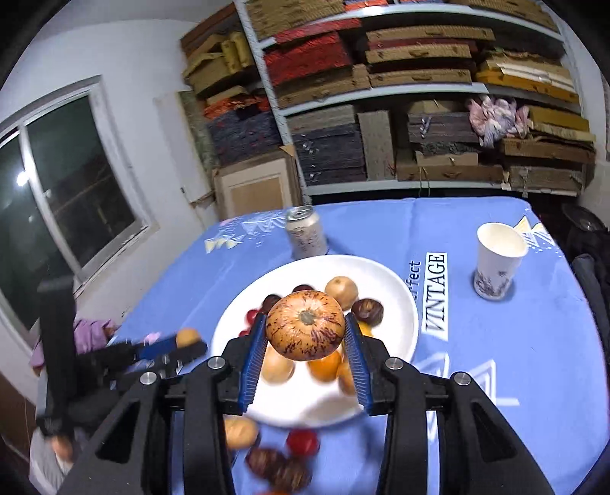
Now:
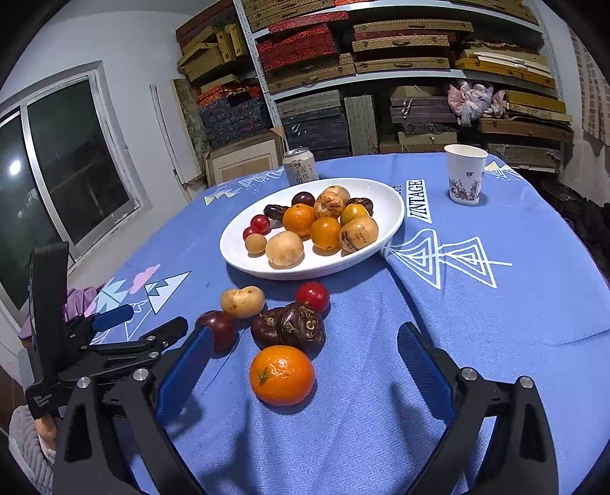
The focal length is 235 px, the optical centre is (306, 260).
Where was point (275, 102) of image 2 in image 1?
[285, 117]
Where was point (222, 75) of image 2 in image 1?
[229, 87]
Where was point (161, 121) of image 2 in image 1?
[167, 137]
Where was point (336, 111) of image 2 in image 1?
[350, 129]
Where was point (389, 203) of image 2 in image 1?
[402, 313]
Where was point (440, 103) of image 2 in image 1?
[461, 121]
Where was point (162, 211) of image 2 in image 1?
[170, 232]
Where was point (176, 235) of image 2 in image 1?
[175, 294]
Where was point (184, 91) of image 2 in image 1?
[190, 104]
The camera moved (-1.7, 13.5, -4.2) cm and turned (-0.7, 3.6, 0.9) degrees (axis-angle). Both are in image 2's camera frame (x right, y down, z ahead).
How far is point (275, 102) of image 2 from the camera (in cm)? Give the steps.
Same point in image 1: (285, 117)
Lens distortion: too large to triangulate
Estimated depth ≈ 120.5 cm
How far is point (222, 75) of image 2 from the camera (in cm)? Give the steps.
Same point in image 1: (229, 87)
Lens distortion: too large to triangulate
Estimated depth ≈ 129.5 cm
